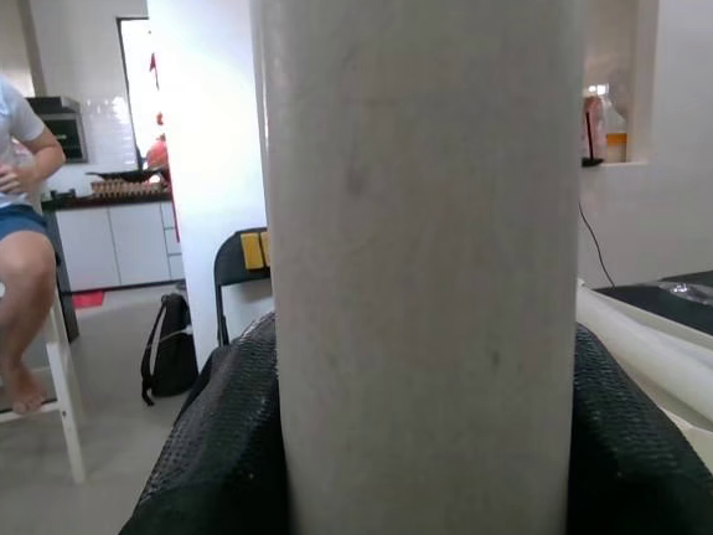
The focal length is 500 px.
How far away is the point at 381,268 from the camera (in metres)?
0.053

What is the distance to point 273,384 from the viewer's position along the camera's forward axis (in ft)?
0.211

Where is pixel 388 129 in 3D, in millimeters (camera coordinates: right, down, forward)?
(3, -14, 52)

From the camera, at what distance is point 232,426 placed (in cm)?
5.9

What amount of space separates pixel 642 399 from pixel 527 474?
20mm

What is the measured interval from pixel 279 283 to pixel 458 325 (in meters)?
0.021

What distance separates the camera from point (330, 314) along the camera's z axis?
55 mm

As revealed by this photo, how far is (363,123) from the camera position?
5.3cm

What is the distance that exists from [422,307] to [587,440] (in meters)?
0.028

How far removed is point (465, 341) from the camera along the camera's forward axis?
2.09 inches

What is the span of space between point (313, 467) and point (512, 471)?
0.022 m

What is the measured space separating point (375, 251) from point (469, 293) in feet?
0.036

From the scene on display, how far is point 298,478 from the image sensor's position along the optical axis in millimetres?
59

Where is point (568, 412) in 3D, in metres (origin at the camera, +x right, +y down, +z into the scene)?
(0.025, 0.017, 0.059)

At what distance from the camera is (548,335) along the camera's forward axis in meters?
0.056

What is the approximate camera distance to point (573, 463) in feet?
0.201

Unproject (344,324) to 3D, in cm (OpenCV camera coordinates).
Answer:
(-0.1, 0.6, 5.4)
